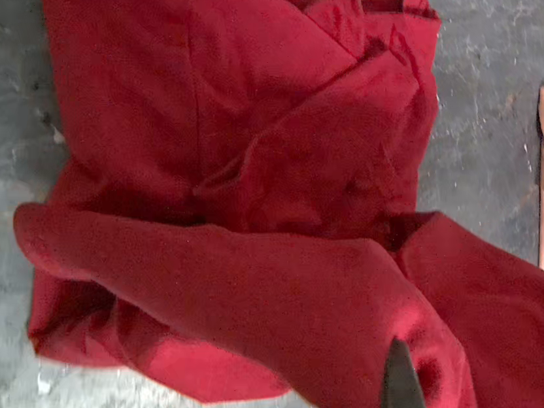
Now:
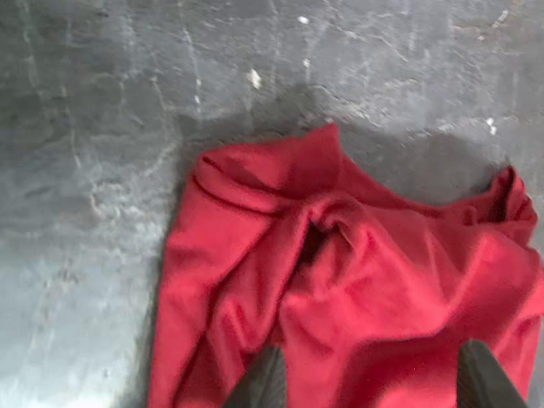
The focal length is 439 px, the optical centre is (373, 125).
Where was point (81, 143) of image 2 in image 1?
out of view
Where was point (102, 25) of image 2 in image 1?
out of view
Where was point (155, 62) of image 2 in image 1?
out of view
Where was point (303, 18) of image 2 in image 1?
out of view
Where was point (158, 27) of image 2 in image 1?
out of view
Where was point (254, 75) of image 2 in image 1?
out of view
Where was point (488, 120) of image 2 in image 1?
out of view
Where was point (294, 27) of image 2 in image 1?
out of view
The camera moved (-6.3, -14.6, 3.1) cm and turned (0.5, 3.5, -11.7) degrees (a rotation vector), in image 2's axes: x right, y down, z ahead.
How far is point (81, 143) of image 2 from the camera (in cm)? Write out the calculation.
In image 1: out of view, so can't triangulate
Depth ≈ 11.1 cm
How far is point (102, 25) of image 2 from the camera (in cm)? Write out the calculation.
In image 1: out of view, so can't triangulate
Depth ≈ 11.0 cm
